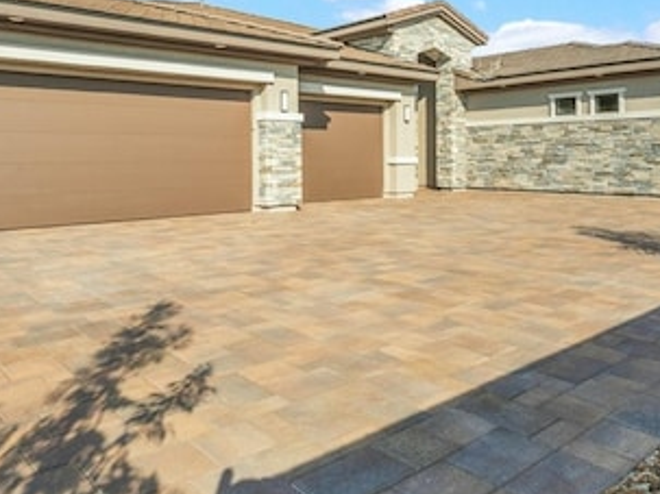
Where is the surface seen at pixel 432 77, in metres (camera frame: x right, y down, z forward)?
(3.04, -5.03, 15.89)

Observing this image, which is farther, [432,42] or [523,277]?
[432,42]

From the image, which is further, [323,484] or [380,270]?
[380,270]

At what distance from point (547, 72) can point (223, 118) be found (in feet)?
32.5

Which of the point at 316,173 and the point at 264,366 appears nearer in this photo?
the point at 264,366

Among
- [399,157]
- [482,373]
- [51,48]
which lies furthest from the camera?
[399,157]

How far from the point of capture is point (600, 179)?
15680 millimetres

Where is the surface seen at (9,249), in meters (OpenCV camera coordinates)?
(-4.40, -0.04, 8.23)

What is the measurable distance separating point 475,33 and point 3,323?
16954 millimetres

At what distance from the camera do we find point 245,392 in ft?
11.9

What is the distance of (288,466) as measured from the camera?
2.81 meters

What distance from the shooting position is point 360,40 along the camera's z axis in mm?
16986

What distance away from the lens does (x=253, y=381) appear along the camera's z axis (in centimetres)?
376

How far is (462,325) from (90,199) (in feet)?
26.1

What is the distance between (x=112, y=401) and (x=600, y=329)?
11.8ft

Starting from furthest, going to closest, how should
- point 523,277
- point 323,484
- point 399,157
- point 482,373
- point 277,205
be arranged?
point 399,157
point 277,205
point 523,277
point 482,373
point 323,484

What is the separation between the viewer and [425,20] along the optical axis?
16740mm

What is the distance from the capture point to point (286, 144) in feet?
40.1

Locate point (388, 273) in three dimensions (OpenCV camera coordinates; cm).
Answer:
(71, 26, 668)

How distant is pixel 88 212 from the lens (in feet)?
34.3

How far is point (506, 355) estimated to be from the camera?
4.09 metres

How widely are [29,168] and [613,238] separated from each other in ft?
31.8

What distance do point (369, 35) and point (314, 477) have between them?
52.3 ft
